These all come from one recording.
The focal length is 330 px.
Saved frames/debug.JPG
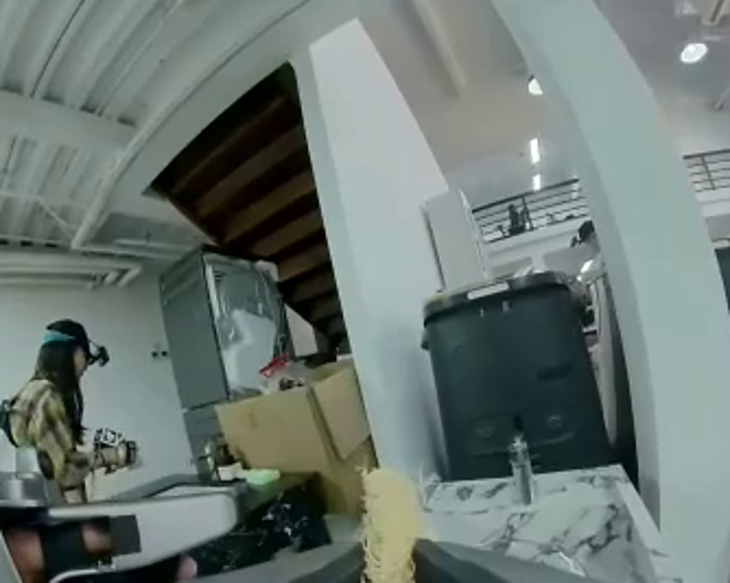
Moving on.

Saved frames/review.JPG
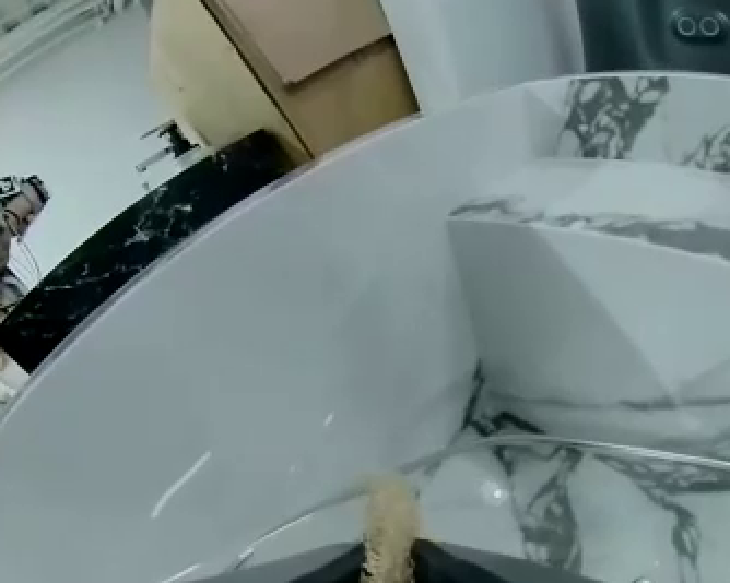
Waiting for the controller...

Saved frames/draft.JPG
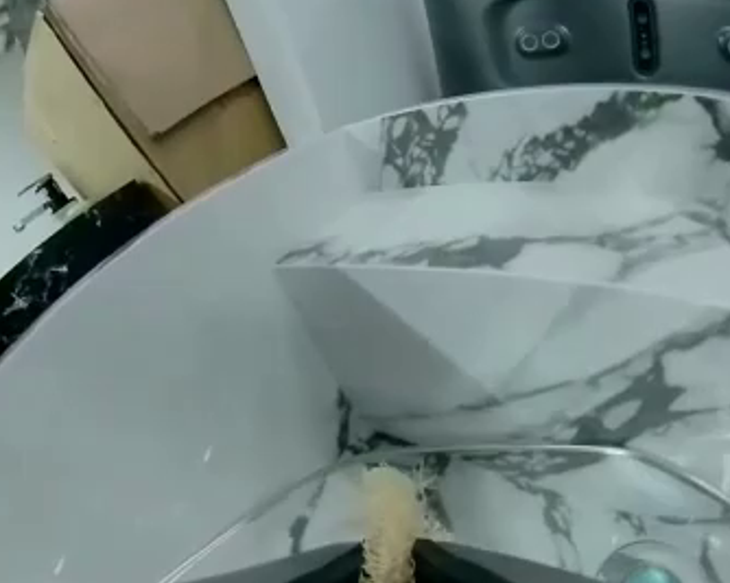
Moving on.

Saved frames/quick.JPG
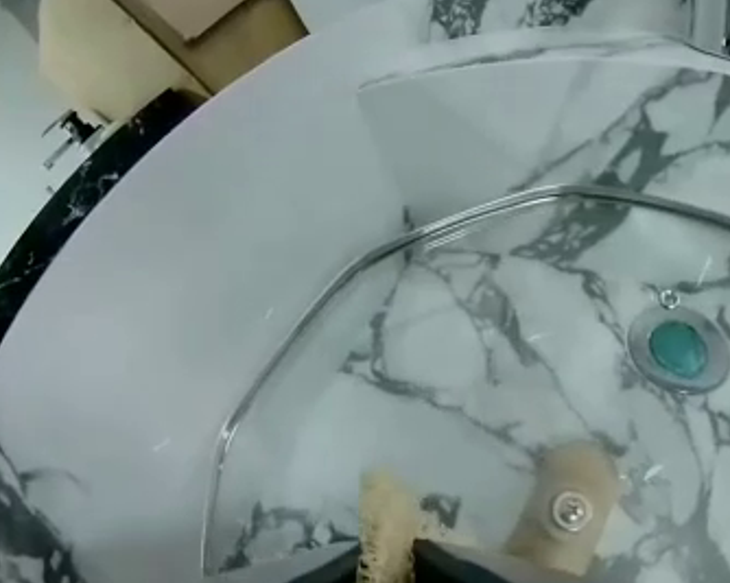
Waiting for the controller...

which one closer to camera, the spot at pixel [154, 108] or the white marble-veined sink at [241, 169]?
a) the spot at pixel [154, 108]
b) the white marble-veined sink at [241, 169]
b)

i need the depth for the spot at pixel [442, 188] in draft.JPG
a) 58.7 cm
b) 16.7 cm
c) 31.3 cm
b)

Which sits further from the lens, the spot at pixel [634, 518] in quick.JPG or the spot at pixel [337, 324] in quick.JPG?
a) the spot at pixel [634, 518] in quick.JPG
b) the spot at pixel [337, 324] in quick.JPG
b)

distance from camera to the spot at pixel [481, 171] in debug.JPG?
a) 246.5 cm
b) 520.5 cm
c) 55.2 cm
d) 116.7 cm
b)

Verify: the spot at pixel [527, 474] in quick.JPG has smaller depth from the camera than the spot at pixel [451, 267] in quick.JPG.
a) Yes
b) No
a)

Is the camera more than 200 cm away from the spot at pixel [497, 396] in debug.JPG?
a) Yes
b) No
b)

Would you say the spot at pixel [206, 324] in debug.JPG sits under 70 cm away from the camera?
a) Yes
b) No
b)

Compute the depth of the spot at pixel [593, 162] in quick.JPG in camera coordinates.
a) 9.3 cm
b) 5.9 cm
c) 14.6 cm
c)

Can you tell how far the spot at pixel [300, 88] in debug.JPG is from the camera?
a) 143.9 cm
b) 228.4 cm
a)

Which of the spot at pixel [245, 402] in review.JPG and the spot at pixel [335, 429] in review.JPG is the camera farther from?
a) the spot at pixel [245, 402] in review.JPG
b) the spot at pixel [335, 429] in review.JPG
b)

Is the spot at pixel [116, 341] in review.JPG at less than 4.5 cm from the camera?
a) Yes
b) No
b)

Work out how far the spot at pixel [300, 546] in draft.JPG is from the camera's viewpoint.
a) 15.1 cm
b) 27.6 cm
a)

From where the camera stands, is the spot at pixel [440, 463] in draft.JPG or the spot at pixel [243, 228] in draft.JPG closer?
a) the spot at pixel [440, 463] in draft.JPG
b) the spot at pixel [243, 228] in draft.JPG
b)

